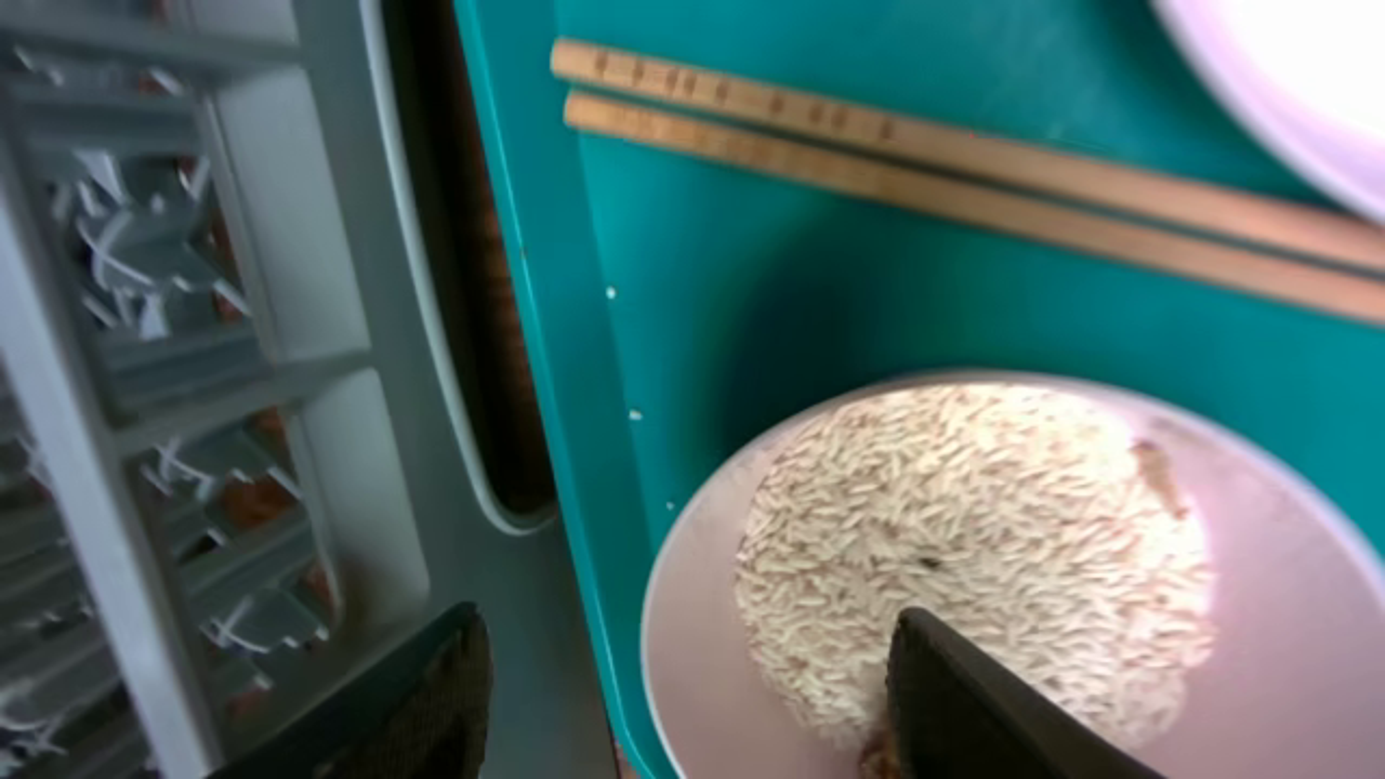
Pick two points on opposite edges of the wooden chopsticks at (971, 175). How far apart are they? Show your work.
True size ~ 1.6 cm
Opposite edges: (960, 221), (981, 135)
Size in pixels = sqrt((981 - 960)**2 + (221 - 135)**2) = 89 px
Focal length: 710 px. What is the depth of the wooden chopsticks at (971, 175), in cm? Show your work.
Depth = focal length * true size / size in pixels = 710 * 1.6 / 89 = 12.8 cm
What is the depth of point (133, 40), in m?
0.096
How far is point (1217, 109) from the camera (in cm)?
12.2
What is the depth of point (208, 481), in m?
0.206
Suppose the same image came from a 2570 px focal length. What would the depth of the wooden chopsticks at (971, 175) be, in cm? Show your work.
Depth = focal length * true size / size in pixels = 2570 * 1.6 / 89 = 46.2 cm
